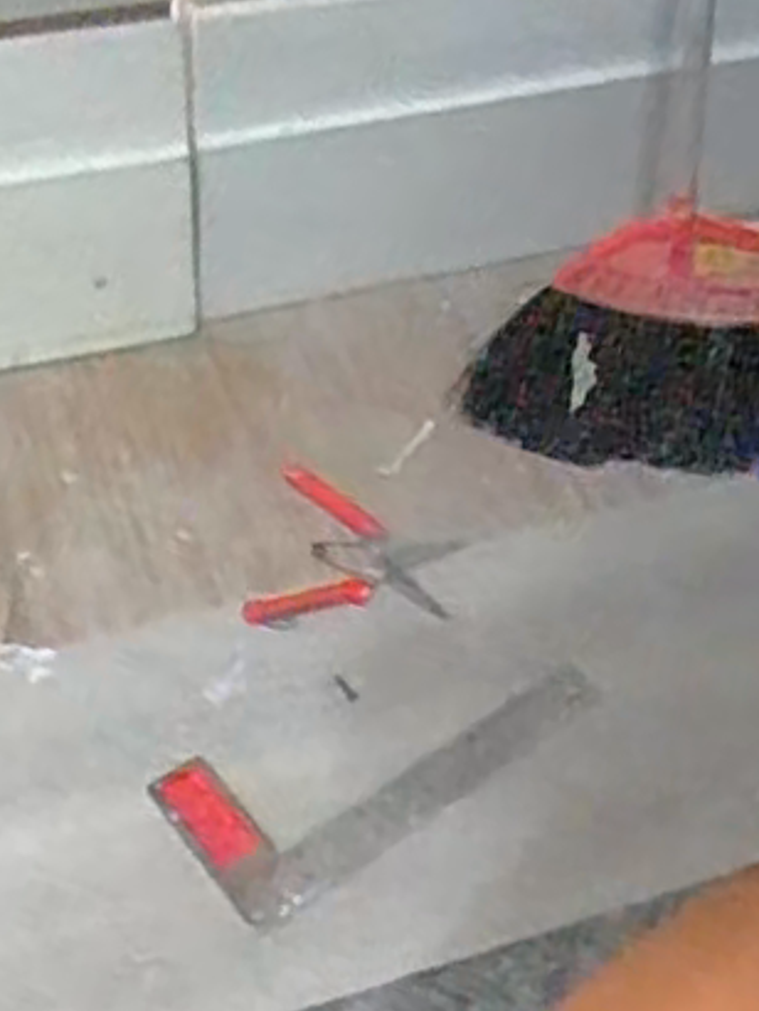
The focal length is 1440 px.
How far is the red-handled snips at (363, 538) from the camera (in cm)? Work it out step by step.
Edge pixels: (241, 610), (446, 610)
Actual size ≈ 15.6 cm
Apparent size = 446 - 241 = 205 px
Distance = focal length × actual size / apparent size = 1440 × 15.6 / 205 = 109.6 cm
